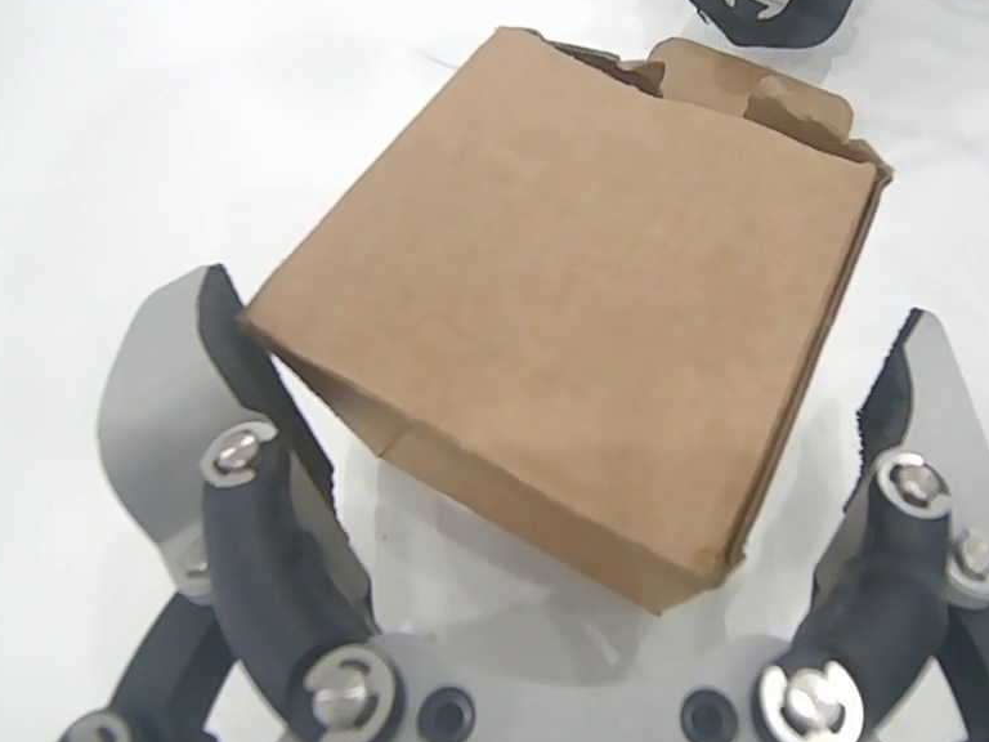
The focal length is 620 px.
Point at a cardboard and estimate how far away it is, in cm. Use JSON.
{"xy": [567, 304], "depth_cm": 9.4}
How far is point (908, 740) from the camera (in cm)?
13.1
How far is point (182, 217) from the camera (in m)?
0.205
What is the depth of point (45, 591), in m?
0.144
